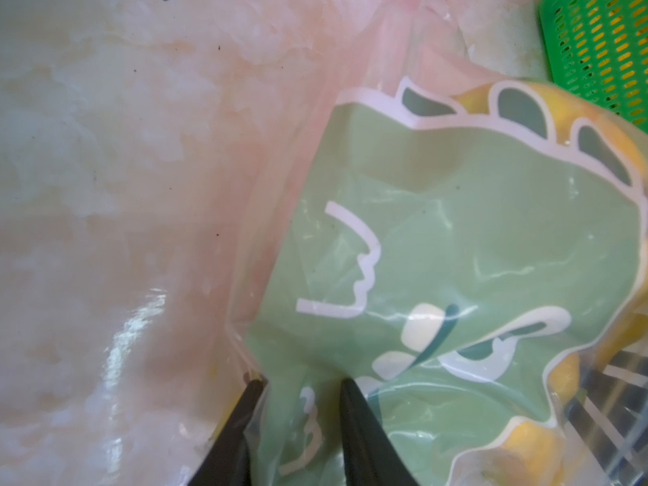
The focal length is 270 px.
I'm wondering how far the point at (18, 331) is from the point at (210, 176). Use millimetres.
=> Around 98 millimetres.
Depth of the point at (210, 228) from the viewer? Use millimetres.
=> Close to 135 millimetres.
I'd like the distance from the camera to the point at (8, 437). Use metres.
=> Depth: 0.10 metres.
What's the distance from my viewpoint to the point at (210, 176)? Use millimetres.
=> 137 millimetres, roughly.
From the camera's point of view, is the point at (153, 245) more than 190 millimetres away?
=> Nope
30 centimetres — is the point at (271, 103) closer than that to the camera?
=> Yep
